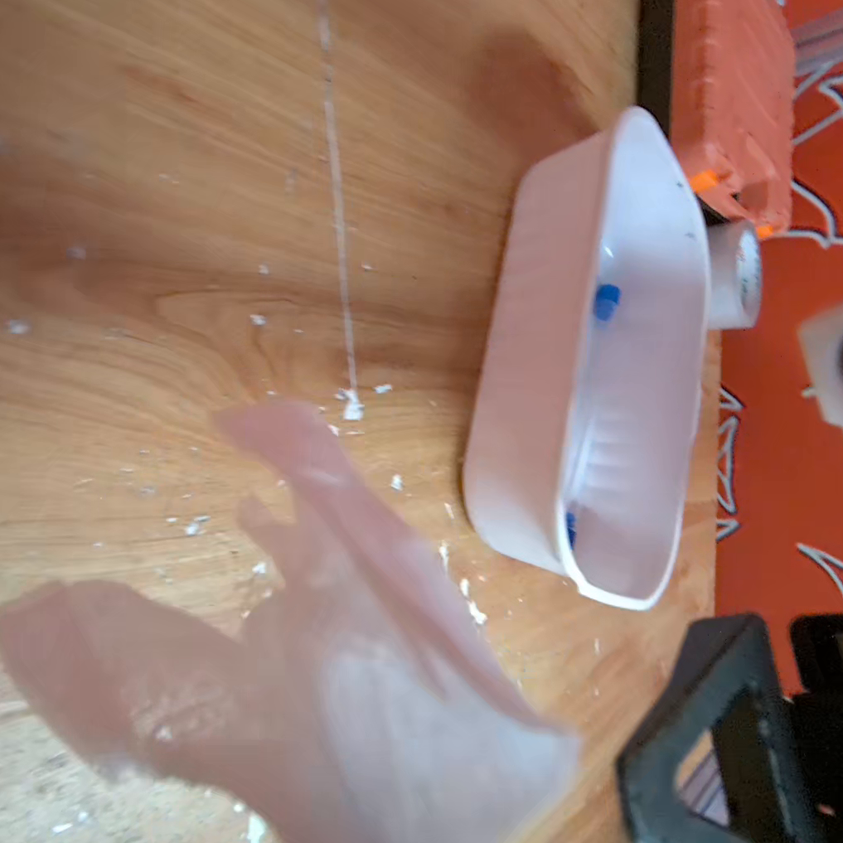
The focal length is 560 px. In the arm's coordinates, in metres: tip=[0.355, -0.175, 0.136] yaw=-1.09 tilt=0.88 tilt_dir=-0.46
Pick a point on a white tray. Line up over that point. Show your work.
White tray: pixel (605, 424)
Spot straight below the gripper: (117, 593)
Offset right in the picture ≈ 0.325 m
Offset up in the picture ≈ 0.049 m
Picture right, in the arm's axes = (cos(yaw), sin(yaw)) = (cos(-1.09), sin(-1.09)) = (0.462, -0.887)
Picture up, in the arm's axes = (-sin(yaw), cos(yaw)) = (0.887, 0.462)
Move = offset right × picture right + offset up × picture up = 0.325 × (0.462, -0.887) + 0.049 × (0.887, 0.462) = (0.194, -0.266) m
Goal = tip + move = (0.355, -0.175) + (0.194, -0.266) = (0.549, -0.441) m
Distance to move = √(0.194² + (-0.266)²) = 0.329 m
Lined up already (within 0.02 m)? 0.329 ≥ 0.02, so no
